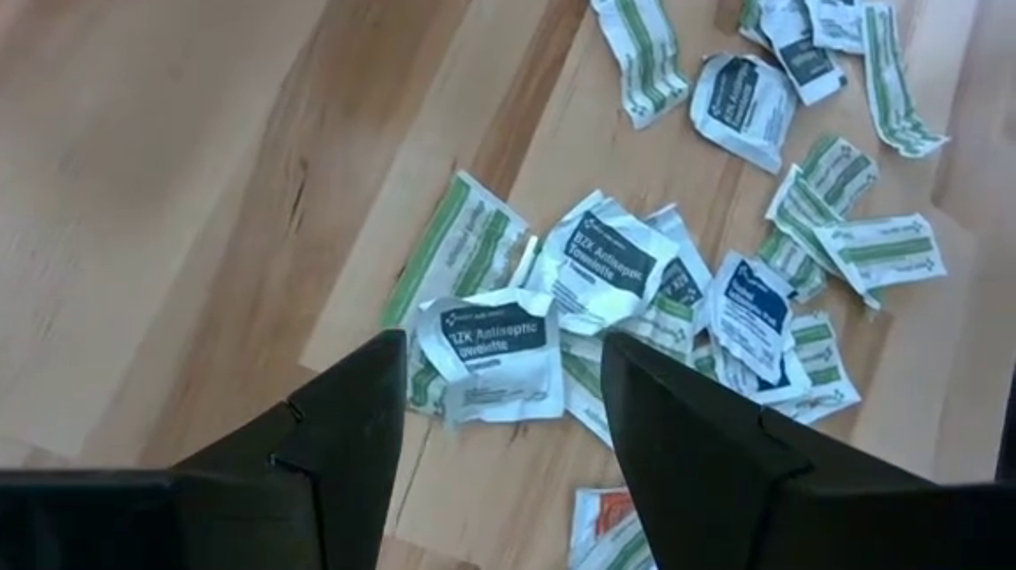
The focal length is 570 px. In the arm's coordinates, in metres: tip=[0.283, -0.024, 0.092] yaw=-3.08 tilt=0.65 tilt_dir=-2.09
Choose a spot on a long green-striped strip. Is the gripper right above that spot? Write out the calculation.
Long green-striped strip: pixel (449, 204)
Going straight down, the gripper lands at: (386, 371)
Offset right in the image ≈ 0.021 m
Offset up in the image ≈ 0.058 m
Image right, in the arm's axes = (cos(yaw), sin(yaw)) = (cos(-3.08), sin(-3.08)) = (-0.998, -0.062)
Image up, in the arm's axes = (-sin(yaw), cos(yaw)) = (0.062, -0.998)
Move = offset right × image right + offset up × image up = 0.021 × (-0.998, -0.062) + 0.058 × (0.062, -0.998) = (-0.017, -0.059) m
Target = tip + move = (0.283, -0.024) + (-0.017, -0.059) = (0.266, -0.083) m
Length of the move = √((-0.017)² + (-0.059)²) = 0.061 m
Lined up (within 0.02 m)? 0.061 ≥ 0.02, so no
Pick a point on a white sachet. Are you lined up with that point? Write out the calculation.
White sachet: pixel (743, 102)
Going straight down, the gripper lands at: (386, 371)
Offset right in the image ≈ 0.158 m
Offset up in the image ≈ 0.118 m
Image right, in the arm's axes = (cos(yaw), sin(yaw)) = (cos(-3.08), sin(-3.08)) = (-0.998, -0.062)
Image up, in the arm's axes = (-sin(yaw), cos(yaw)) = (0.062, -0.998)
Move = offset right × image right + offset up × image up = 0.158 × (-0.998, -0.062) + 0.118 × (0.062, -0.998) = (-0.150, -0.128) m
Target = tip + move = (0.283, -0.024) + (-0.150, -0.128) = (0.133, -0.152) m
Length of the move = √((-0.150)² + (-0.128)²) = 0.197 m
Lined up (within 0.02 m)? 0.197 ≥ 0.02, so no
